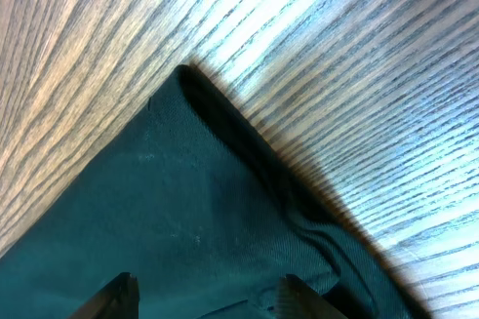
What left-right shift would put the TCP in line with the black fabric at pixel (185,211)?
Left by 1.0 centimetres

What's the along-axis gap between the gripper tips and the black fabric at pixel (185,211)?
Around 6.5 centimetres

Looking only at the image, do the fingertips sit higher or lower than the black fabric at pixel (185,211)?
Lower

